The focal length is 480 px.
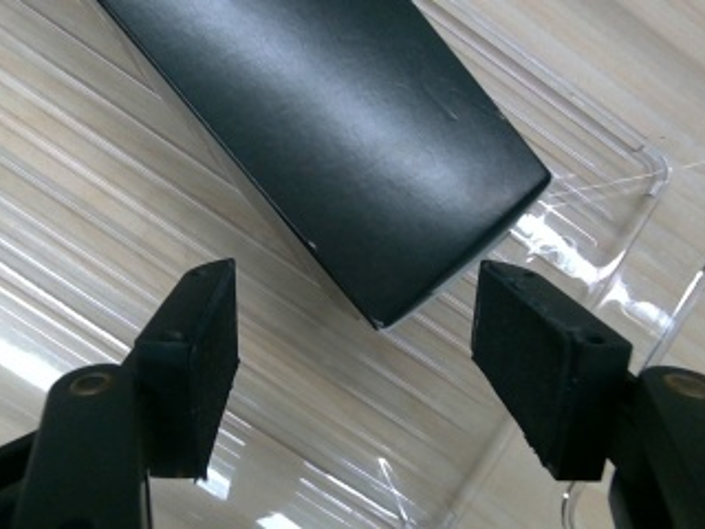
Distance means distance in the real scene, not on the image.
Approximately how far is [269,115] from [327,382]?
0.089 meters

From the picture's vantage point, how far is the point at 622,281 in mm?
169

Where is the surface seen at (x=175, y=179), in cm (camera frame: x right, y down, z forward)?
(-5.5, -2.6, 14.5)

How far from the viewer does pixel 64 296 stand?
0.140 meters

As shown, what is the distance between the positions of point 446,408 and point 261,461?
0.062m

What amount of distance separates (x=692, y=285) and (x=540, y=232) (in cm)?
5.8

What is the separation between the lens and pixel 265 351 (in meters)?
0.150

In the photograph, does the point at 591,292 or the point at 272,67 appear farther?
the point at 591,292

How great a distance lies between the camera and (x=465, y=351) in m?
0.160

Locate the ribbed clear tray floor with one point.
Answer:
(14, 221)

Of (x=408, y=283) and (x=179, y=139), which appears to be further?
(x=179, y=139)

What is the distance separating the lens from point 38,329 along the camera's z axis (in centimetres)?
13.8

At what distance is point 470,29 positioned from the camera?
0.160m

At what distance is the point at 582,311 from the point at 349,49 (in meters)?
0.066

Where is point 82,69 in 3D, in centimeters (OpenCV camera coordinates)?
(-8.3, -6.0, 14.0)

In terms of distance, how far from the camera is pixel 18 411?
0.451 ft

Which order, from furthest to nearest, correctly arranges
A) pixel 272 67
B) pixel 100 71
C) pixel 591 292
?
pixel 591 292 → pixel 100 71 → pixel 272 67

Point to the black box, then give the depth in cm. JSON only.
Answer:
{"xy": [333, 142], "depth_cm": 9.7}

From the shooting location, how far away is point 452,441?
16.0cm
